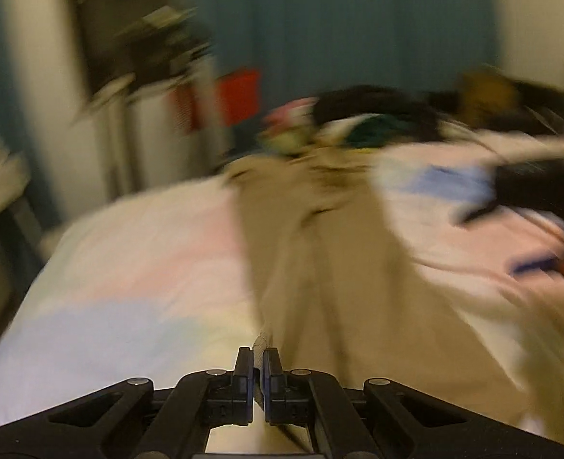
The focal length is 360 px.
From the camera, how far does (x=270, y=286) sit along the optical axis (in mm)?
406

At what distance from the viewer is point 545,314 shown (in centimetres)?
30.2

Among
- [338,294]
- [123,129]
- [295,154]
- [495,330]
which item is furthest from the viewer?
[295,154]

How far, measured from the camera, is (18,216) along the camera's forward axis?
1.486 metres

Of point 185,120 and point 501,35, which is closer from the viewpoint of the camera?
point 185,120

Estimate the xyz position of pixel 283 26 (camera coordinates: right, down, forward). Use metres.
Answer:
(0.024, -0.968, 1.518)

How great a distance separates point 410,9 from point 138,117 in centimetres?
151.6

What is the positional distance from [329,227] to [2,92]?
1852 mm

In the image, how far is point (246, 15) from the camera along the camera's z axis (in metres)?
1.462

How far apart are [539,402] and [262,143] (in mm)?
1491

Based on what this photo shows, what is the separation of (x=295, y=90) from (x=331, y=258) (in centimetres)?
142.5

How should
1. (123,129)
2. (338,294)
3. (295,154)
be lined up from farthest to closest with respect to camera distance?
1. (295,154)
2. (123,129)
3. (338,294)

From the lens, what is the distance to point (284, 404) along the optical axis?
95 mm

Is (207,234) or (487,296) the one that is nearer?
(487,296)

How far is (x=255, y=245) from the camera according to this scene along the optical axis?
480mm

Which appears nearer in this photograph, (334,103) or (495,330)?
(495,330)

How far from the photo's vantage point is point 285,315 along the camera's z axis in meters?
0.361

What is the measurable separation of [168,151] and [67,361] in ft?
4.994

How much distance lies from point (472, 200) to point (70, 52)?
6.131 feet

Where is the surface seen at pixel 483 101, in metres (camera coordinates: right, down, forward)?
(1.035, -0.678, 1.557)

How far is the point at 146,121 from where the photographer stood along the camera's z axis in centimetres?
165.6

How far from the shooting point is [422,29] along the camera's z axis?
1.611m

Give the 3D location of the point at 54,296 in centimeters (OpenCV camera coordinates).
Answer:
(-33.0, 9.0, 44.2)
